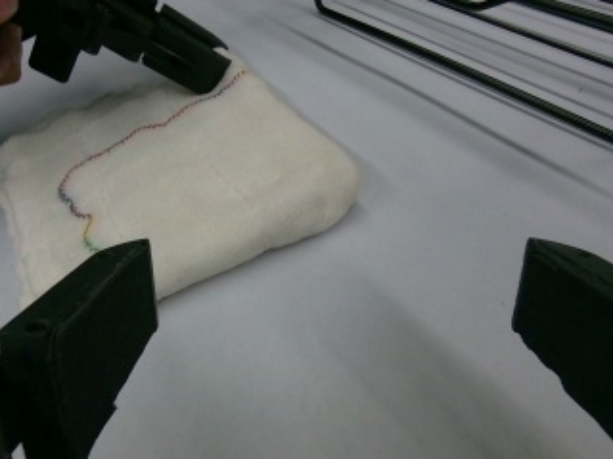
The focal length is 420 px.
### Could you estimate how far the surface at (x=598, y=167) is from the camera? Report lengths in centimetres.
17.2 centimetres.

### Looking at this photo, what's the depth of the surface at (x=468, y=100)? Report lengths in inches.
Depth: 8.1 inches.

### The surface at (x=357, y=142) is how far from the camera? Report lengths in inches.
Estimated at 7.9 inches.

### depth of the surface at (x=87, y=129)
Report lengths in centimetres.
21.5 centimetres.

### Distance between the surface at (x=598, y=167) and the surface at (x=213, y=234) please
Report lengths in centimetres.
My estimate is 15.9 centimetres.

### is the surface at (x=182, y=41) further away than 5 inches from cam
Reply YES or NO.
YES

